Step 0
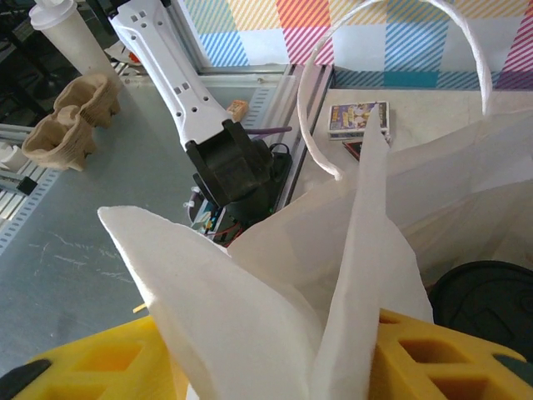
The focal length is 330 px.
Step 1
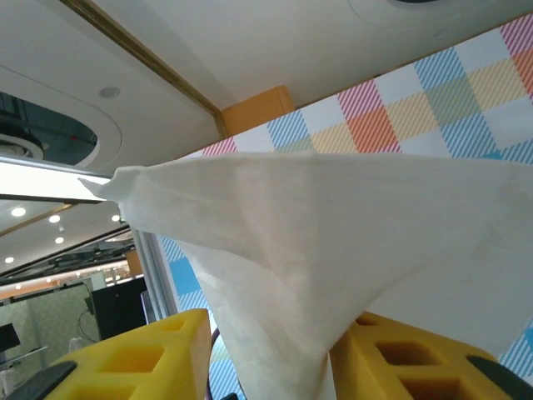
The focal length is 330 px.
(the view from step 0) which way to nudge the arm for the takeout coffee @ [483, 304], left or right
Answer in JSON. {"value": "right"}
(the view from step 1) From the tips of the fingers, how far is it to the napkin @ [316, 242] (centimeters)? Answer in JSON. {"value_cm": 3.0}
